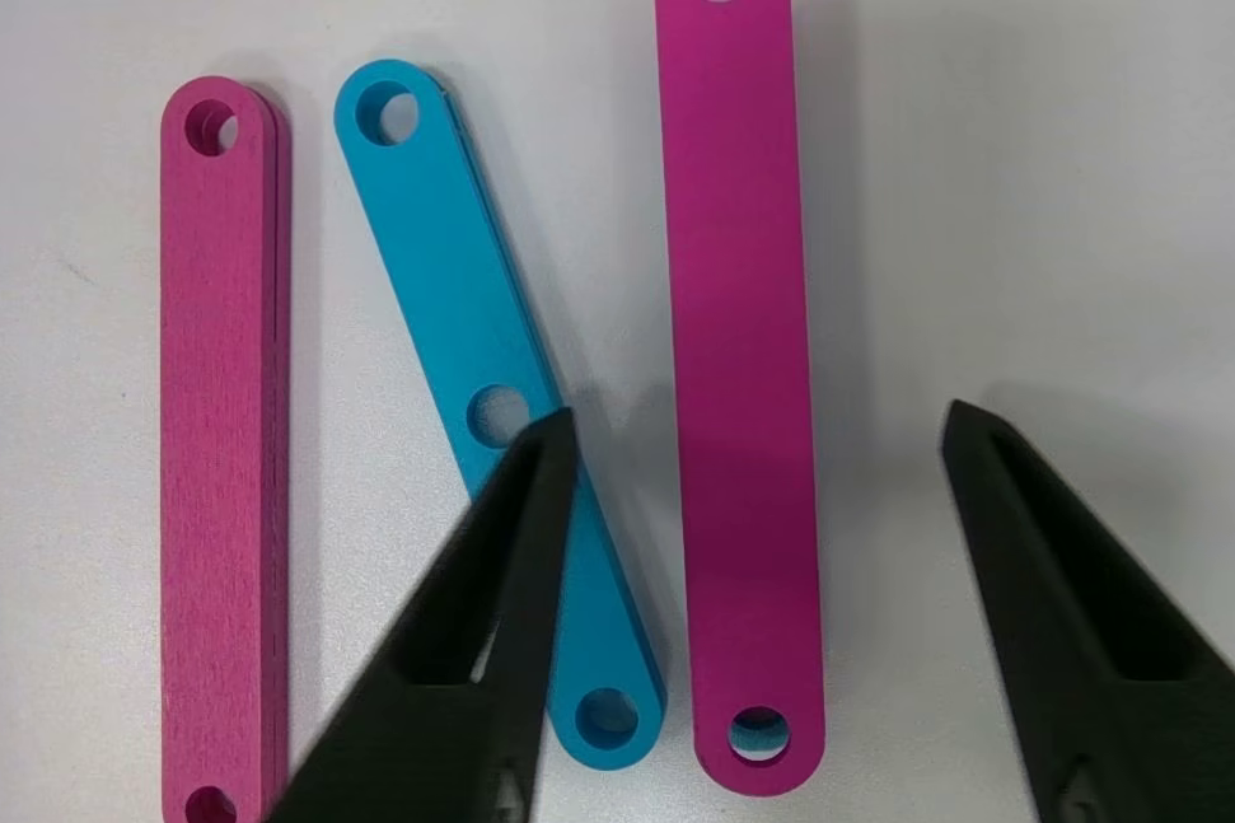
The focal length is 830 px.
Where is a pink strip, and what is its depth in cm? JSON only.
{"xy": [721, 40], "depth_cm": 12.5}
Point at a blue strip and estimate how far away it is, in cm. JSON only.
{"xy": [421, 192], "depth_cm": 13.0}
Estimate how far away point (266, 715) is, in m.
0.136
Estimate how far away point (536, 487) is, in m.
0.117
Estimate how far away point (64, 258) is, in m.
0.143
